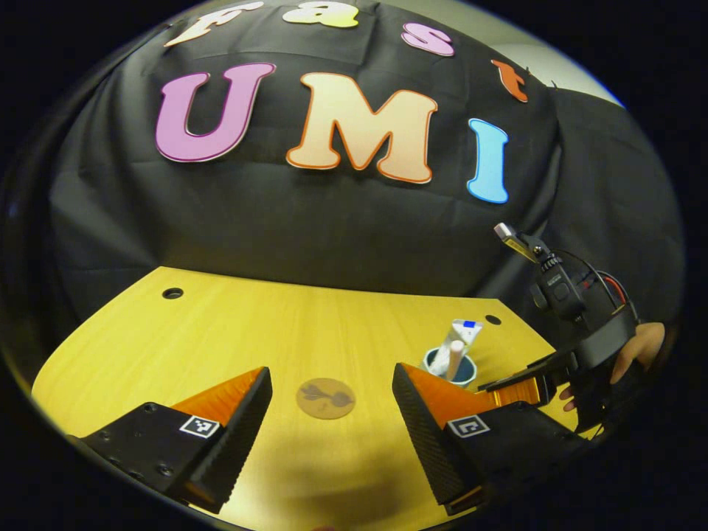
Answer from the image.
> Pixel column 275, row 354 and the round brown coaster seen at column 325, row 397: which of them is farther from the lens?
Pixel column 275, row 354
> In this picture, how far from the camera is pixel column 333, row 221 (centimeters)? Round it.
Approx. 54 cm
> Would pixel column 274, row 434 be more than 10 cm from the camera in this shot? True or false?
True
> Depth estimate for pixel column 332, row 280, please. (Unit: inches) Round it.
Approx. 25 in
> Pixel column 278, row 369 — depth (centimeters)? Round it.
Approx. 32 cm
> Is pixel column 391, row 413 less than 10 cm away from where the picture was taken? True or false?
False
